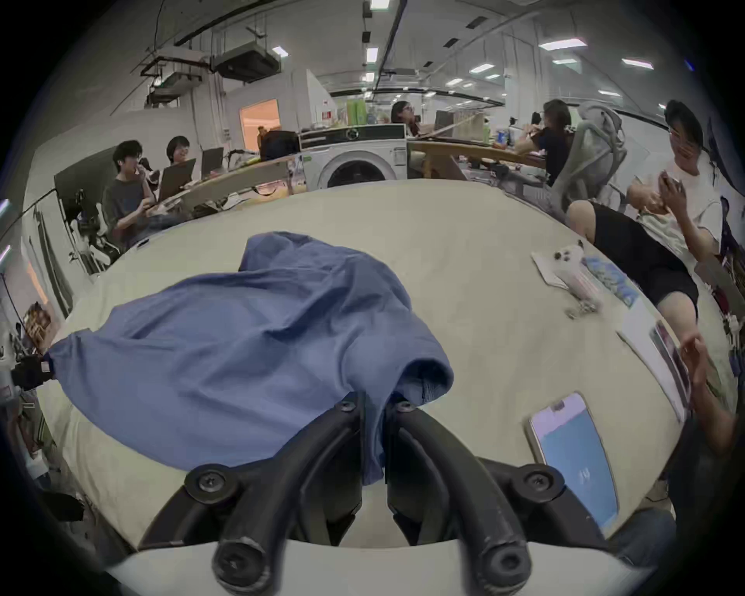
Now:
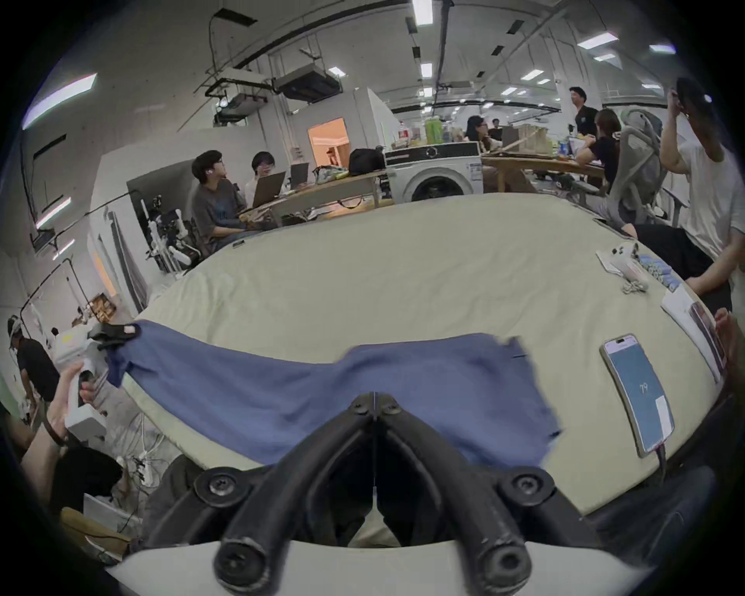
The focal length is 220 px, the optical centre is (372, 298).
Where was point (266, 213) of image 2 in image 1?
[177, 204]
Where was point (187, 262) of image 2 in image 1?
[107, 262]
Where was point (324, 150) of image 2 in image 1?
[254, 132]
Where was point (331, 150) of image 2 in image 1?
[261, 133]
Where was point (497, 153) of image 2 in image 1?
[426, 137]
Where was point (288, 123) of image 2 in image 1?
[220, 103]
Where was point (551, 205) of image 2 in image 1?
[483, 196]
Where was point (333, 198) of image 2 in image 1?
[246, 185]
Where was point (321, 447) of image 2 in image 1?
on the gripper
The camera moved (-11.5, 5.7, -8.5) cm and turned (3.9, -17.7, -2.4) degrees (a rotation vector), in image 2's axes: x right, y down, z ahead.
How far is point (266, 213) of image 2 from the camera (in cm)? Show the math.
Same point in image 1: (177, 204)
Lens distortion: too large to triangulate
Depth by eye ≈ 149.3 cm
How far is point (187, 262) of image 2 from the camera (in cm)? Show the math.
Same point in image 1: (107, 262)
Lens distortion: too large to triangulate
Depth by eye ≈ 231.3 cm
